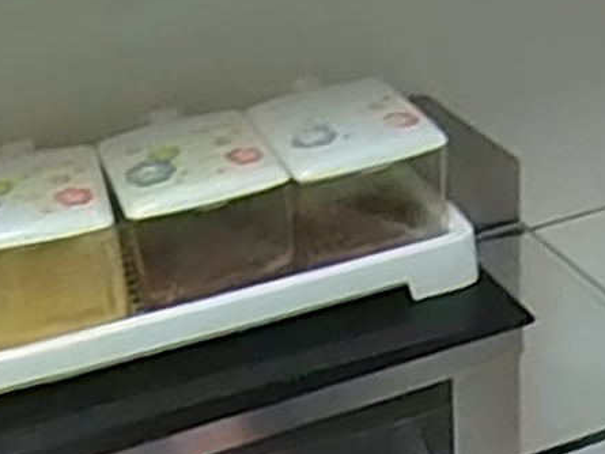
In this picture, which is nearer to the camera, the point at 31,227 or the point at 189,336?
the point at 31,227

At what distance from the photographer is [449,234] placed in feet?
1.63

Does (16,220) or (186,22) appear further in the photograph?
(186,22)

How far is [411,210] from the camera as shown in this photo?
1.711ft

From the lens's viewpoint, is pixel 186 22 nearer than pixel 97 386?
No

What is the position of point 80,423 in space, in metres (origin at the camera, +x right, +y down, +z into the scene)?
(-0.100, 0.088, 0.490)

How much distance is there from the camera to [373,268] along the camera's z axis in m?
0.49

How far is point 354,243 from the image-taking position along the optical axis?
500mm

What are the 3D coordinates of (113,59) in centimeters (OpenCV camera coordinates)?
(-15.6, -13.9, 89.0)

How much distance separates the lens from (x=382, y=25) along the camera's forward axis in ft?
2.71

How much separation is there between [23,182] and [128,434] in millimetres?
132

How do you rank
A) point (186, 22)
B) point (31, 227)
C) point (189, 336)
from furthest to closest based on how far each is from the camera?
1. point (186, 22)
2. point (189, 336)
3. point (31, 227)

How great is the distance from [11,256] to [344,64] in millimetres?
463

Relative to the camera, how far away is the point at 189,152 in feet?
1.54

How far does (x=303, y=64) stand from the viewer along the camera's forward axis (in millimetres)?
863

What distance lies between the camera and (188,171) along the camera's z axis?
0.46 m

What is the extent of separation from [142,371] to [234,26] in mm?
435

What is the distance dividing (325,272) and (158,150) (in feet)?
0.30

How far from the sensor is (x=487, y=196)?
0.55m

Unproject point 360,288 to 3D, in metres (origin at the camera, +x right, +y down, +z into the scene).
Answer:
(0.026, 0.028, 0.490)

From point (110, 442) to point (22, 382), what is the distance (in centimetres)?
6.5

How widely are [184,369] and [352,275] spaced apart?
90mm

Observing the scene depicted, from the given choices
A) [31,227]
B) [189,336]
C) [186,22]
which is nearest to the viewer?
[31,227]
